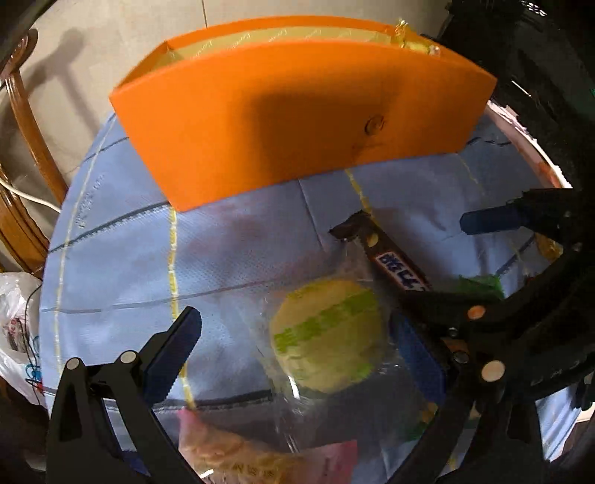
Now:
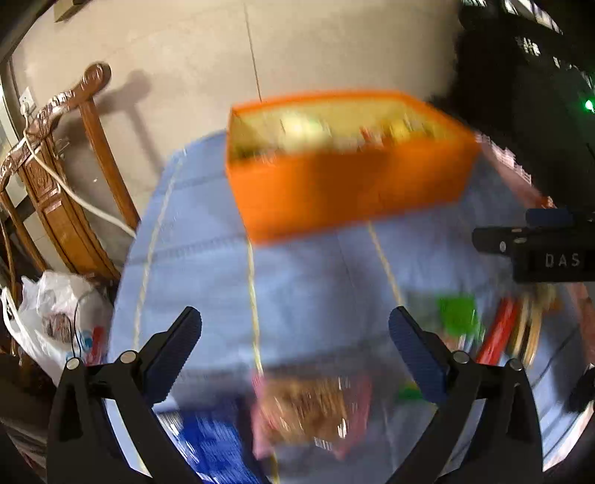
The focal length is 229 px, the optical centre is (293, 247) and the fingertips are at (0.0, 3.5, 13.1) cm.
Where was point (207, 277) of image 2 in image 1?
[119, 262]
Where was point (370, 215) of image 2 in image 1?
[347, 164]
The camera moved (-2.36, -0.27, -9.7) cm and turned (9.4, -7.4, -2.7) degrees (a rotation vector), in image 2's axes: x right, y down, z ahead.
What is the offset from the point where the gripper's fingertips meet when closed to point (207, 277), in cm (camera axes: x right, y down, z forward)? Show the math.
Same point in image 1: (119, 262)
Lens distortion: too large to triangulate
Depth ~ 26.7 cm
Right of the camera ~ -10.5 cm
Down from the camera ~ 3.7 cm
From the fingertips = (right, down, depth) - fingertips = (-10.5, 3.7, 26.7) - (0.0, 3.5, 13.1) = (-10.5, 0.2, 13.6) cm
Between the fingers? no
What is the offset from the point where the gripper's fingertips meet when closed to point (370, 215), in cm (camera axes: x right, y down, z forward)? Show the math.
Same point in image 1: (347, 164)
Lens distortion: too large to triangulate
Depth ~ 28.2 cm
Right of the camera ~ 10.0 cm
Down from the camera ~ -4.1 cm
From the fingertips = (right, down, depth) - fingertips = (10.0, -4.1, 28.2) - (0.0, 3.5, 13.1) = (10.0, -7.6, 15.1) cm
Between the fingers? no
